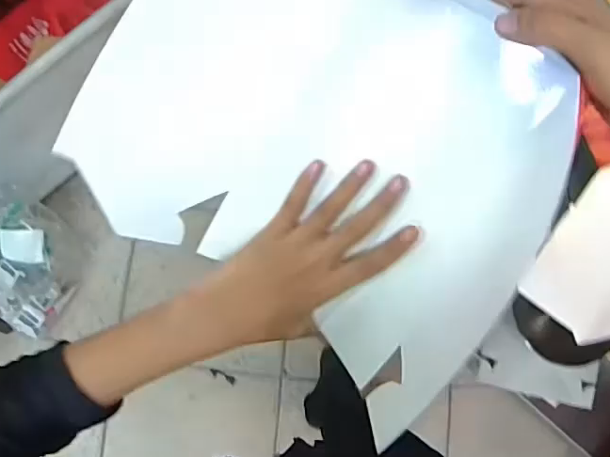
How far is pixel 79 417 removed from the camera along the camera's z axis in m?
0.35

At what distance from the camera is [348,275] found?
36.5 cm

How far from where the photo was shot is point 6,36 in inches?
40.50

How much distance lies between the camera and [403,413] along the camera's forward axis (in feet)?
1.02

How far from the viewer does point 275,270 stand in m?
0.36

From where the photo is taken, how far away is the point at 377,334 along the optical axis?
14.16 inches

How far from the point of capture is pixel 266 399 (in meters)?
1.30

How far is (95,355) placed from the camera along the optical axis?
33.6 centimetres
